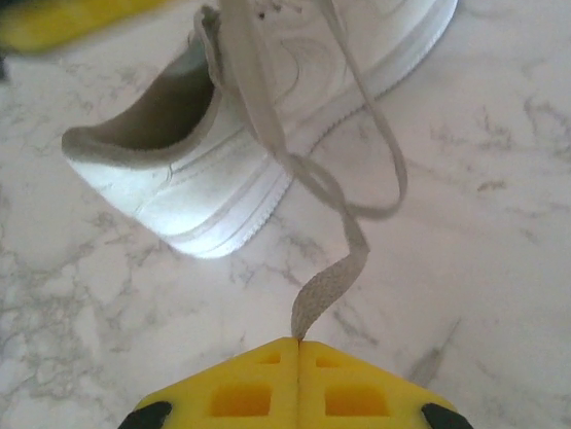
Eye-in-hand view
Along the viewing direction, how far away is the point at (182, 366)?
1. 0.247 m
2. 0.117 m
1
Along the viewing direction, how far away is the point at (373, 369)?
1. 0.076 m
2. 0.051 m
1
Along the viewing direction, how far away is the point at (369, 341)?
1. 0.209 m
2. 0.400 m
1
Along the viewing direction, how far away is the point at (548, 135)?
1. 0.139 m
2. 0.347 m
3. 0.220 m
3
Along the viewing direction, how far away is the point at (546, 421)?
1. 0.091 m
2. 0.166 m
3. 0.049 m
2
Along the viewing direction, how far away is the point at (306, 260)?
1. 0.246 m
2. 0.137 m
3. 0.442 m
1
